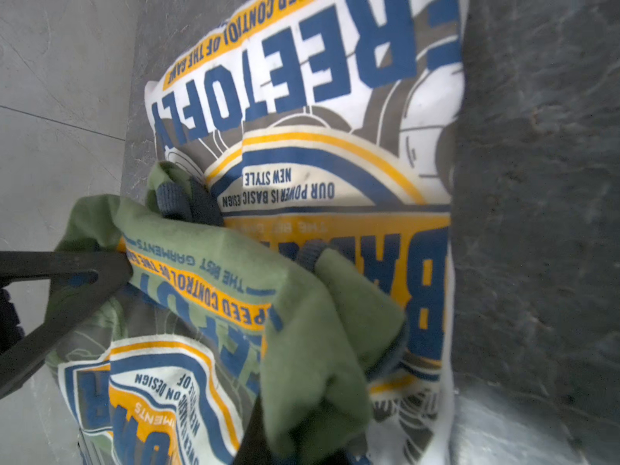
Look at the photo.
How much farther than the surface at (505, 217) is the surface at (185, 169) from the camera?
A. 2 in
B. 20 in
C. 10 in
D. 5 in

A

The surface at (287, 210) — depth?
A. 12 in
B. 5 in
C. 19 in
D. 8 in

B

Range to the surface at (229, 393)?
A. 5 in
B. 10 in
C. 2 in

A

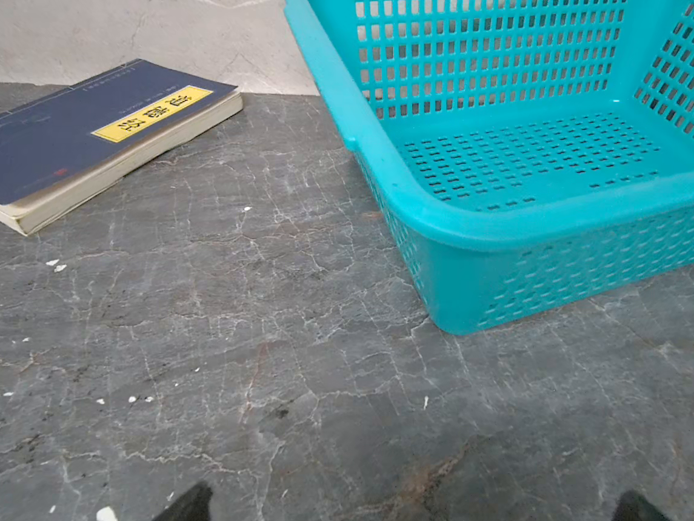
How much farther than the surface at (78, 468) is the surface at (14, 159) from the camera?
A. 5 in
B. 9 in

A

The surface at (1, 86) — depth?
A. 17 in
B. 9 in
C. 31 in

A

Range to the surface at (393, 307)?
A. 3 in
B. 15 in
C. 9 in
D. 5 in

C

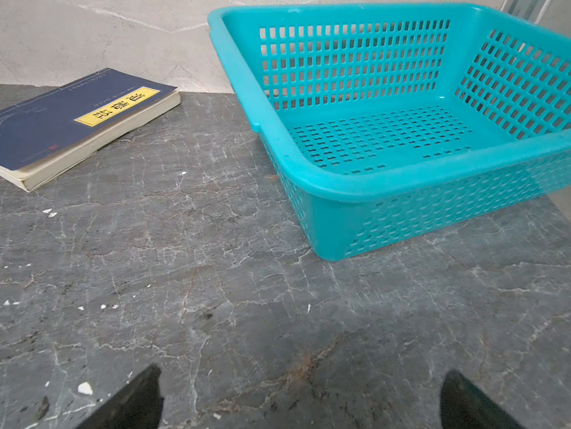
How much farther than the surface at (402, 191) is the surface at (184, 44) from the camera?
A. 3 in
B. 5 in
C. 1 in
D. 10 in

D

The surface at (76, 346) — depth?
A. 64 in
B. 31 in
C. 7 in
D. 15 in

C

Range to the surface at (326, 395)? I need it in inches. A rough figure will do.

6 in

